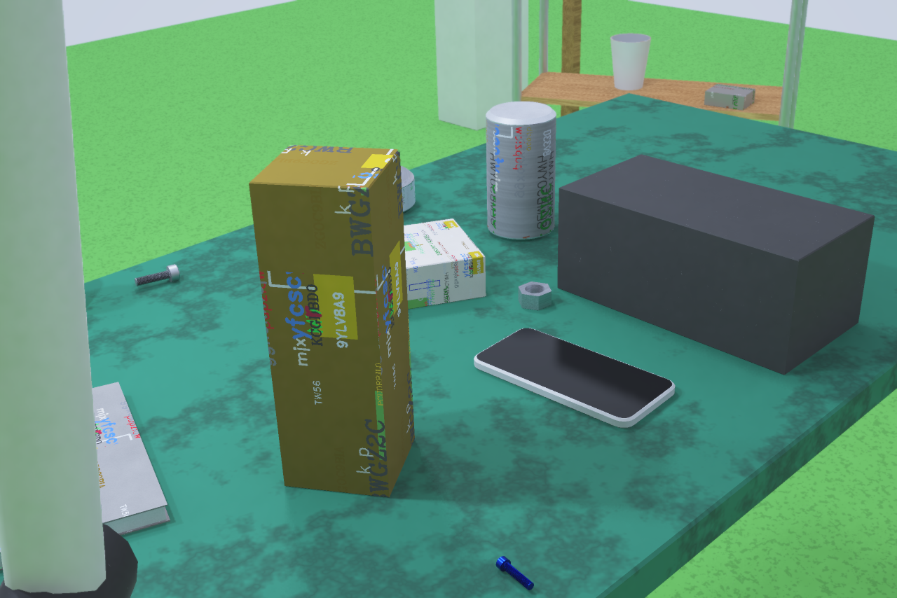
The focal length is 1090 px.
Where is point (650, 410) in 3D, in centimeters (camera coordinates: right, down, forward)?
(14.3, 7.9, 76.7)

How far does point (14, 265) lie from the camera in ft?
1.217

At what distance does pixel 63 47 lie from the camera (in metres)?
0.357

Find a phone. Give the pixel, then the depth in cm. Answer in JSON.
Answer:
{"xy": [576, 377], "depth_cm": 80.2}

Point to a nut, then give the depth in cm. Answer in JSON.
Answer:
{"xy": [535, 295], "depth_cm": 91.2}

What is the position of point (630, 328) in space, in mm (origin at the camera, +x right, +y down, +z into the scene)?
(148, 24, 885)

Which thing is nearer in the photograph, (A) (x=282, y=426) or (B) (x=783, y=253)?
(A) (x=282, y=426)

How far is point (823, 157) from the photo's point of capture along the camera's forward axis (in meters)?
1.240

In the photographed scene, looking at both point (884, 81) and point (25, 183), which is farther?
point (884, 81)

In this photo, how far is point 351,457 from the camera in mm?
682

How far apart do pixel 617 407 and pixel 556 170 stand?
1.686ft

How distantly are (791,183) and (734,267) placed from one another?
1.319 ft

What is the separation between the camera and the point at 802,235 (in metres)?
0.807

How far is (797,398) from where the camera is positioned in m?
0.781

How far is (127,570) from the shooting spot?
477 mm

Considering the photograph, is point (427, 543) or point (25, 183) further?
point (427, 543)

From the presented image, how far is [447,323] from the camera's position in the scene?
902mm

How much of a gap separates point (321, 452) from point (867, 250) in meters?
0.460

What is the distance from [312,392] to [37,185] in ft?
1.059
